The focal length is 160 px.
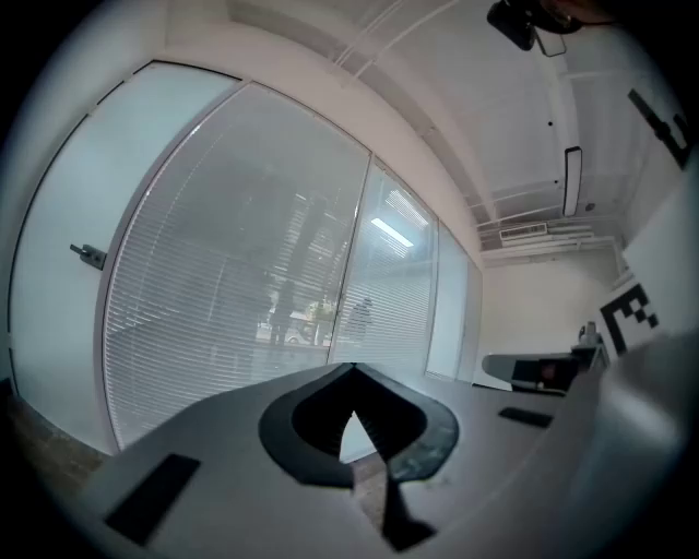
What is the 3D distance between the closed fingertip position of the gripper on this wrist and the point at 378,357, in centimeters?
118.8

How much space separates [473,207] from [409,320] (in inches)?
115.69

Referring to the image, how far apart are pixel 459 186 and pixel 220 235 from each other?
3484 millimetres

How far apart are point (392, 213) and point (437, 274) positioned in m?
0.905

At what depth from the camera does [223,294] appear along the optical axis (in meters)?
0.629

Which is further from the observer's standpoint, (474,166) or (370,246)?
(474,166)

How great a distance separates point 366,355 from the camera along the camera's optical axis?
3.566ft

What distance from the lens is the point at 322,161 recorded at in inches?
37.49

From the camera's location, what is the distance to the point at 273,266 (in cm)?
77.2

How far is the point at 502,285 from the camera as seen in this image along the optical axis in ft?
8.693

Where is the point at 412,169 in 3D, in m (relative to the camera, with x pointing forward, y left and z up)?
(1.607, -0.703, 1.256)

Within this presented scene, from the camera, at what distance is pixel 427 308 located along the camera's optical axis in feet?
5.235

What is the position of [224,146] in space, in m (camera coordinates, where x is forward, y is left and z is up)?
(0.602, 0.670, 0.709)

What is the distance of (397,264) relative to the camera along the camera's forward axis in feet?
4.368

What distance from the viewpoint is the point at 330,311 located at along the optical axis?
943mm

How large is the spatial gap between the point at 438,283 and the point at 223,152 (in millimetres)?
2149

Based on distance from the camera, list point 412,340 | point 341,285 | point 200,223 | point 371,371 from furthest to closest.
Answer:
point 412,340, point 341,285, point 200,223, point 371,371

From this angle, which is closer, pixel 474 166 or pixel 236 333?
pixel 236 333

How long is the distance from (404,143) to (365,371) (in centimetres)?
234.9

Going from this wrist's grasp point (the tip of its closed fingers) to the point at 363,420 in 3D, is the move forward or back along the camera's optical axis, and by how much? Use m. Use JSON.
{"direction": "back", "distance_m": 0.024}

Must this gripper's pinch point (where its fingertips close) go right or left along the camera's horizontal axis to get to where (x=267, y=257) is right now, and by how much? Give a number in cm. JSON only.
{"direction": "left", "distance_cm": 41.7}

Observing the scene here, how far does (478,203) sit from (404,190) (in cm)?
231.5

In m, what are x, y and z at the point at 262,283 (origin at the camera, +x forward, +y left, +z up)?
(0.737, 0.422, -0.017)

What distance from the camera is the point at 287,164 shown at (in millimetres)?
816

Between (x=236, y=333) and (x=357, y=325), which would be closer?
(x=236, y=333)

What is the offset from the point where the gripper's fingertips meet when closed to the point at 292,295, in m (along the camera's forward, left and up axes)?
(0.711, 0.309, -0.027)

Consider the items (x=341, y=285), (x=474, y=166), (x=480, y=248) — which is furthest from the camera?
(x=480, y=248)
